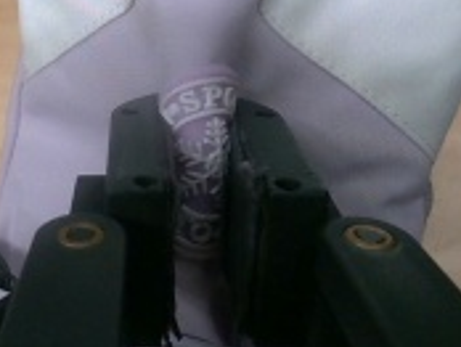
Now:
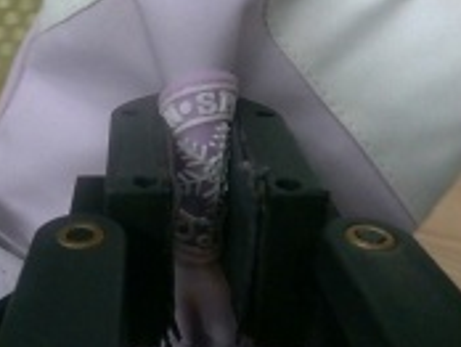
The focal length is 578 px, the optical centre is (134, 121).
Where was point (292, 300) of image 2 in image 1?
on the gripper
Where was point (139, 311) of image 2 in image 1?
on the gripper
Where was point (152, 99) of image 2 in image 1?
moved
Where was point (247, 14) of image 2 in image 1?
moved
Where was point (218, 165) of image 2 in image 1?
moved
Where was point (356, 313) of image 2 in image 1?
on the gripper
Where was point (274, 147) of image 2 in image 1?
on the gripper
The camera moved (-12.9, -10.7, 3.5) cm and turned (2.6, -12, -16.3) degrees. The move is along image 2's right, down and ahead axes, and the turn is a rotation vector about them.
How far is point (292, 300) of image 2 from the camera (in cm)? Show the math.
Same point in image 1: it moves with the camera, so can't triangulate
Estimated depth: about 7.7 cm
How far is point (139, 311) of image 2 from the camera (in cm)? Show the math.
Same point in image 1: it moves with the camera, so can't triangulate
Estimated depth: about 7.9 cm
